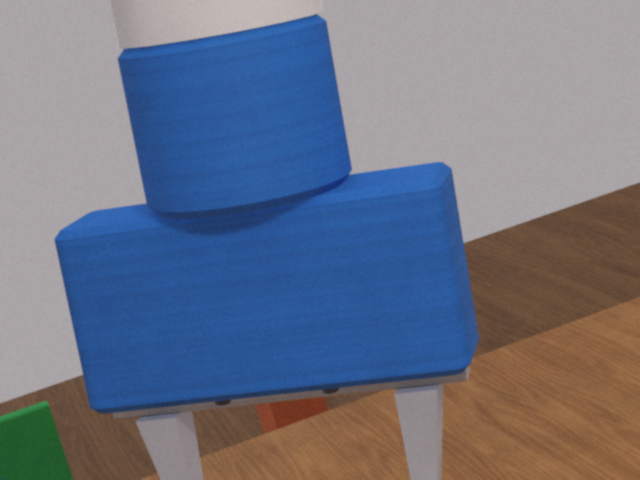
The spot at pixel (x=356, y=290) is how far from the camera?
It's 0.457 m away.
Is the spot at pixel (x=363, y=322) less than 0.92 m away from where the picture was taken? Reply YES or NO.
YES.
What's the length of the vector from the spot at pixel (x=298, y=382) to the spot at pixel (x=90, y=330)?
My estimate is 0.066 m.
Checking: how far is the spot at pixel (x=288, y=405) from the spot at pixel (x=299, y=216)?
About 2.393 m, straight-line.
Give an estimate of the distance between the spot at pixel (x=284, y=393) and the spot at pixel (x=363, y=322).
0.034 m or so.
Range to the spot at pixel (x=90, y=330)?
0.476 m from the camera.
